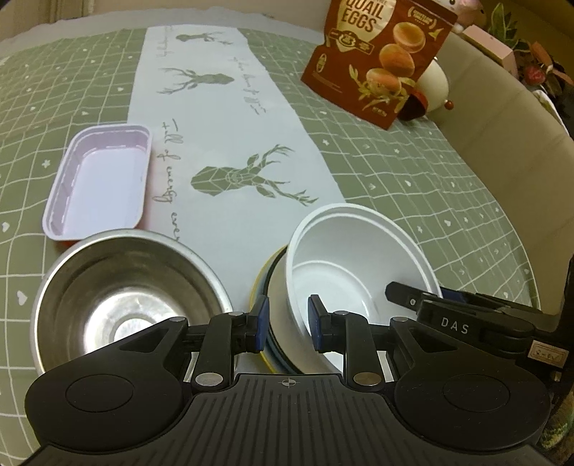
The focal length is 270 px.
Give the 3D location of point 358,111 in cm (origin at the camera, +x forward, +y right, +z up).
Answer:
(56.1, 16.6, 29.4)

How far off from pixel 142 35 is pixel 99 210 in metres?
0.666

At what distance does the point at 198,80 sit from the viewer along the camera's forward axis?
454 millimetres

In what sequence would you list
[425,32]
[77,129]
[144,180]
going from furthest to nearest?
[425,32]
[77,129]
[144,180]

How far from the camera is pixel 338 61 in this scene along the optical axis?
50.5 centimetres

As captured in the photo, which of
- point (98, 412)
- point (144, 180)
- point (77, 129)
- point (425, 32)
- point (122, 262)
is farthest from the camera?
point (425, 32)

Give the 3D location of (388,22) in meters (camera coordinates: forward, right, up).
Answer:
(0.414, 0.222, 0.472)

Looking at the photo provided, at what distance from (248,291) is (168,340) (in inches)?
7.54

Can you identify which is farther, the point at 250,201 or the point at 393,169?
the point at 393,169

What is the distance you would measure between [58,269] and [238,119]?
35.3 centimetres

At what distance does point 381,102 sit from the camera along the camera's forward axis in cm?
53.9

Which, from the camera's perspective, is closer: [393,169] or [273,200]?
[273,200]

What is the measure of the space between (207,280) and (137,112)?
13.27 inches

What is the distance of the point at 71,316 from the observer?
17.2 centimetres

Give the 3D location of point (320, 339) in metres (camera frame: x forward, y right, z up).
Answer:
(0.107, 0.014, -0.043)

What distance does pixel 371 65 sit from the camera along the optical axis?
1.598ft

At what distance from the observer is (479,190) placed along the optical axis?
0.594 meters

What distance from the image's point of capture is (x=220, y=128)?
38.7 cm

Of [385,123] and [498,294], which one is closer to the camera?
[498,294]

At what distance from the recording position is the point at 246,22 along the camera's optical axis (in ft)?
2.587

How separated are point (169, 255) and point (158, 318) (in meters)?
0.064

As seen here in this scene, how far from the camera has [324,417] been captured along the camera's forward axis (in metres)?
0.048

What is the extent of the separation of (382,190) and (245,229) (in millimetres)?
255
